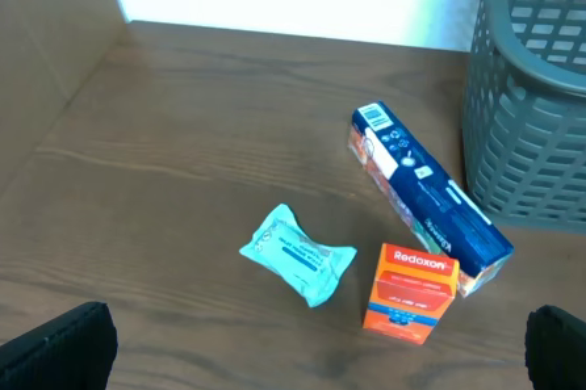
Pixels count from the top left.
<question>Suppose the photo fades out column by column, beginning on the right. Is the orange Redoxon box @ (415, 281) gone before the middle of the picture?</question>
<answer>Yes</answer>
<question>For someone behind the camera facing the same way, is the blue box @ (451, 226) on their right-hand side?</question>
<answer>Yes</answer>
